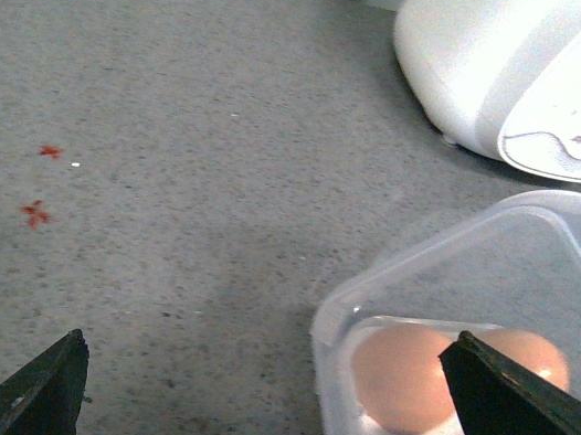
(1) how do i move the hand so it points straight at the egg at <398, 372>, left/right and up/down
In cm, please.
Solution: 5.2 cm to the right, 4.5 cm down.
(2) How far does the hand have to reach forward to get level with the box at <504, 269>? In cm, please.
Solution: 16.9 cm.
(3) How far is it, along the gripper's heading, from the fingertips to the egg at <398, 372>? In cm, please.
Solution: 3.7 cm.
(4) Tell me which way, left or right, the TCP should go for the box at <504, 269>.
Solution: Right.
